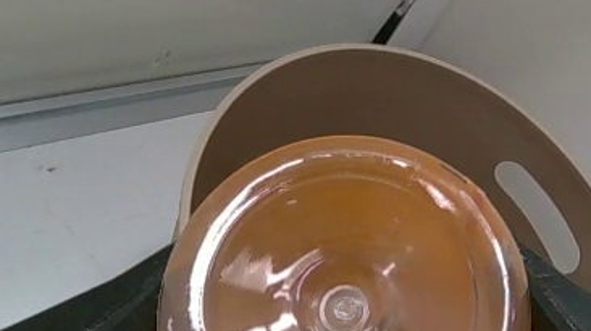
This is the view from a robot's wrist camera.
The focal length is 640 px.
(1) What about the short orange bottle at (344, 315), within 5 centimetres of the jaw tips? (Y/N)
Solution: Y
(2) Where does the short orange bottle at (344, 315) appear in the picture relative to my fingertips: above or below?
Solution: below
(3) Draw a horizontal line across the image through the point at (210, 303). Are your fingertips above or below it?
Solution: above
